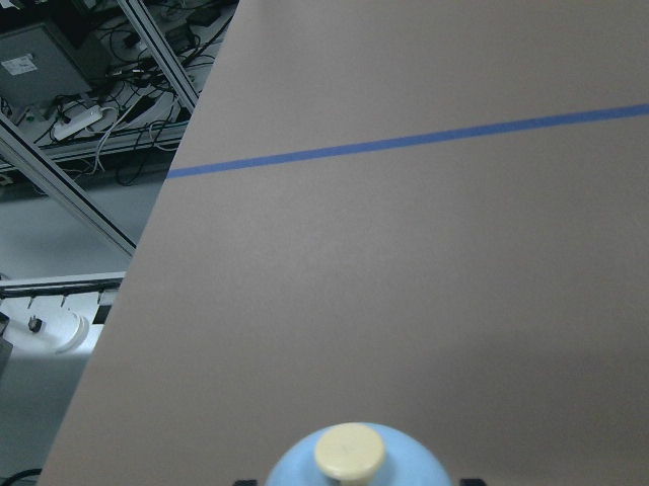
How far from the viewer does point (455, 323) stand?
25.0 centimetres

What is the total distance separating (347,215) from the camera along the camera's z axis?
317mm

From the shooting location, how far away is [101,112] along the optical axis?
1.971 m

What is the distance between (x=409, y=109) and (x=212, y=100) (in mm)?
200

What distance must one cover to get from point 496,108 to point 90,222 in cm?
109.1

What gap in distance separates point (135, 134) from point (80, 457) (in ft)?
5.835

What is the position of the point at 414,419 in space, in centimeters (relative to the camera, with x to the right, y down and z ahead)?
(4.3, 8.5, 22.8)

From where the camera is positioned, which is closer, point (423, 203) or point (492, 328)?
point (492, 328)

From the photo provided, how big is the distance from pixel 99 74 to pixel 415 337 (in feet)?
7.247

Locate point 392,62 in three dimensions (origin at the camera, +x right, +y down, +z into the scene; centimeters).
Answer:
(6.1, -16.2, 41.6)

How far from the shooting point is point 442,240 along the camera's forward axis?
0.282 meters

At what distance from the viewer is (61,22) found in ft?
6.057

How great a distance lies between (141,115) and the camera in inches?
74.59

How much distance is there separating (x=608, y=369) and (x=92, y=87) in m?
2.232

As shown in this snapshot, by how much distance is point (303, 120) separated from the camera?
1.324ft

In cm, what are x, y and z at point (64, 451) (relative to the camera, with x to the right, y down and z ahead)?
(-15.6, 12.4, 28.2)

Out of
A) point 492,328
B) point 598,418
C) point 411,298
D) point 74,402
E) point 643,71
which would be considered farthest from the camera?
point 643,71

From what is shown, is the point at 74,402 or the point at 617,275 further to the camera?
the point at 74,402

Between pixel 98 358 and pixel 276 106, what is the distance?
25.5 cm

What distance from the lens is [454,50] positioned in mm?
402

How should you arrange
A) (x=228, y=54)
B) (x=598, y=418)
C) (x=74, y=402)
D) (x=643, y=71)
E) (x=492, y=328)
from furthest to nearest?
1. (x=228, y=54)
2. (x=643, y=71)
3. (x=74, y=402)
4. (x=492, y=328)
5. (x=598, y=418)

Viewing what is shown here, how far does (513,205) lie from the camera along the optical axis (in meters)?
0.283

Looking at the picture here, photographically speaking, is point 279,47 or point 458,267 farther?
point 279,47
